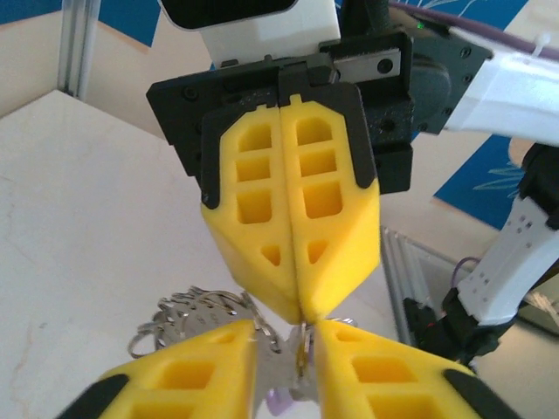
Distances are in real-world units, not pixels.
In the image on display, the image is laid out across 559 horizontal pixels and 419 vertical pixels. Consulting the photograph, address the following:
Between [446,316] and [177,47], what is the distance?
652 millimetres

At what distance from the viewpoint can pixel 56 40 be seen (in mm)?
585

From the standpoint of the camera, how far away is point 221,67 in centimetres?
13.5

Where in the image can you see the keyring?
[188,310]

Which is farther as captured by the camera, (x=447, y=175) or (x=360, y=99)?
(x=447, y=175)

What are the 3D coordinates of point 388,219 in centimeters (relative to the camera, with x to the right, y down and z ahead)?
(25.7, 2.5, 81.6)

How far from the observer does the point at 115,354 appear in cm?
35.7

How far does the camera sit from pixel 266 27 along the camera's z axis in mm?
123

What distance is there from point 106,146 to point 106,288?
0.910ft

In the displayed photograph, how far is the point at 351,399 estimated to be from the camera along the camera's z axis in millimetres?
56

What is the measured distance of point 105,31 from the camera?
2.018 ft

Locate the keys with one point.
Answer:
(279, 403)

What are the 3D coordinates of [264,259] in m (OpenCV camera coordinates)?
(-0.004, 0.013, 0.089)

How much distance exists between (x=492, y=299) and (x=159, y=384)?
508 millimetres

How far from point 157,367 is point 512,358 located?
2.732 feet

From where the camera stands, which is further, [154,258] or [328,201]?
[154,258]

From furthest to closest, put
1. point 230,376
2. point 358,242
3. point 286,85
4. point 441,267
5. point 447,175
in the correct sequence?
point 441,267 > point 447,175 > point 286,85 > point 358,242 > point 230,376

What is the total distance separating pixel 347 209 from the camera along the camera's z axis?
0.09 meters

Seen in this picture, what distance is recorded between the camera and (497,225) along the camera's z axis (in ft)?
2.62
